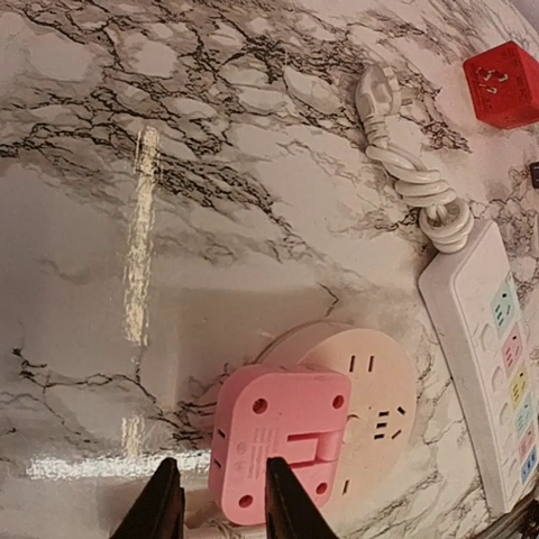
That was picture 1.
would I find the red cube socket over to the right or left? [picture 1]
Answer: Right
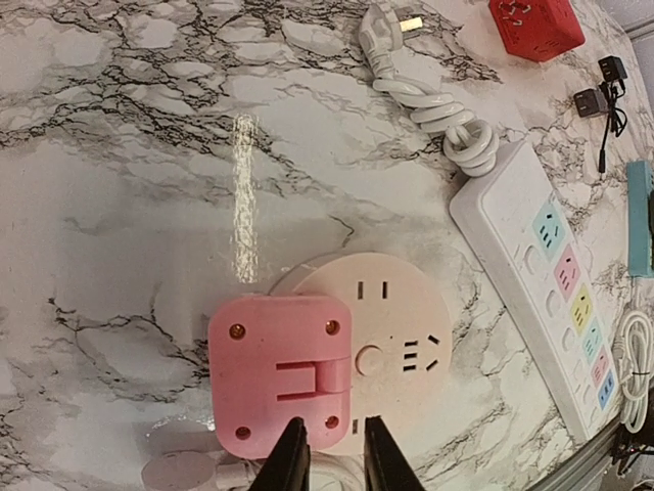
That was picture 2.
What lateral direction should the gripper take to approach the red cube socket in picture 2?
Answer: Right
